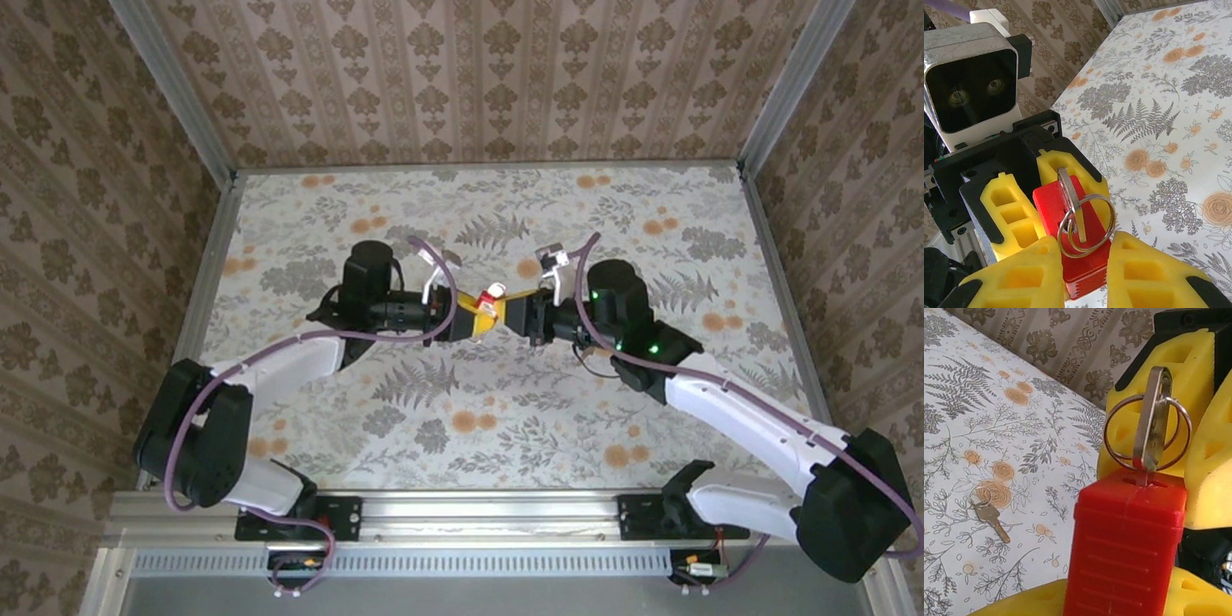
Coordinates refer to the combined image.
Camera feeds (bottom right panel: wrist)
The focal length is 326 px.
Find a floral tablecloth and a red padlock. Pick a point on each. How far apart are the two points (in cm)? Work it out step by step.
Floral tablecloth: at (934, 407), depth ≈ 40.2 cm
Red padlock: at (1121, 558), depth ≈ 6.2 cm
Offset in the image plane ≈ 23.5 cm
Depth offset = 40.2 − 6.2 = 34.0 cm
Total distance = √(offset in the image plane² + depth offset²) = √(23.5² + 34.0²) = 41.3 cm
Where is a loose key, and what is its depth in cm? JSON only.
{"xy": [990, 518], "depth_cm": 33.7}
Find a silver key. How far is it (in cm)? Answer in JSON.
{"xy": [1152, 423], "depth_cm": 7.3}
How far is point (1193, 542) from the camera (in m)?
0.469
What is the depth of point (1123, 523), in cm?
6.1
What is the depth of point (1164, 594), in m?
0.062
